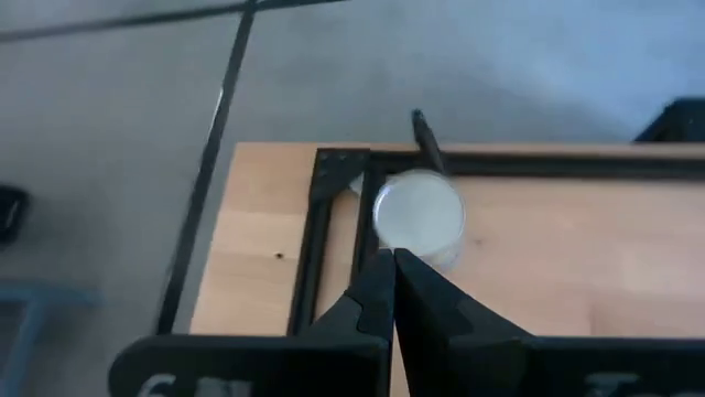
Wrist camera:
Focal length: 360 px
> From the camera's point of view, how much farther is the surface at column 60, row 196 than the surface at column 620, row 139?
1.7ft.
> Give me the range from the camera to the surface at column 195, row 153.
5.1ft.
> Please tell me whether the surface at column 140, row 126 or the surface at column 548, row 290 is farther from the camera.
The surface at column 140, row 126.
